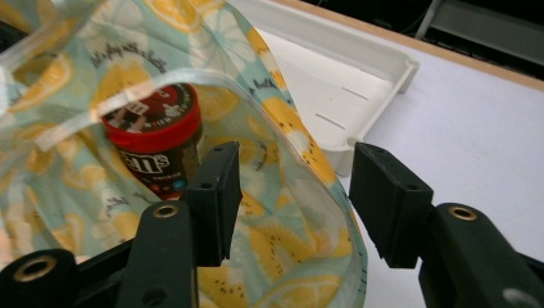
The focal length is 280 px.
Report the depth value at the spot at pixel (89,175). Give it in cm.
17
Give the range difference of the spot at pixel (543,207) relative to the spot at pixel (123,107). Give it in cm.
6
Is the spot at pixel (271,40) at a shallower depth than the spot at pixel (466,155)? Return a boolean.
false
